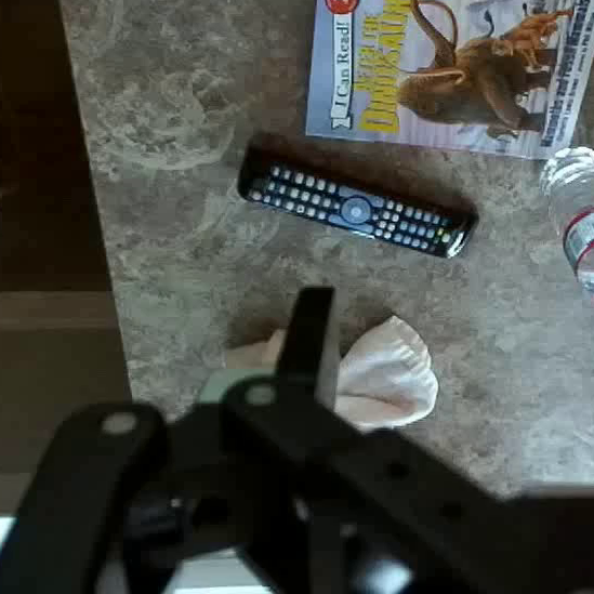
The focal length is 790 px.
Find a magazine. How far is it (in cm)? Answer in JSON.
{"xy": [456, 45], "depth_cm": 64.1}
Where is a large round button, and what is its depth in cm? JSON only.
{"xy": [354, 206], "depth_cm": 67.9}
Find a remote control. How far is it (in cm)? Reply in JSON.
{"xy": [292, 186], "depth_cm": 67.3}
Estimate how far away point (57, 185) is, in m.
1.302
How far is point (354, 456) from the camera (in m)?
0.094
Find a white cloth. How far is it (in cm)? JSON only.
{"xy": [387, 384], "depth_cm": 78.8}
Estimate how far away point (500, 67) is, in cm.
65.2
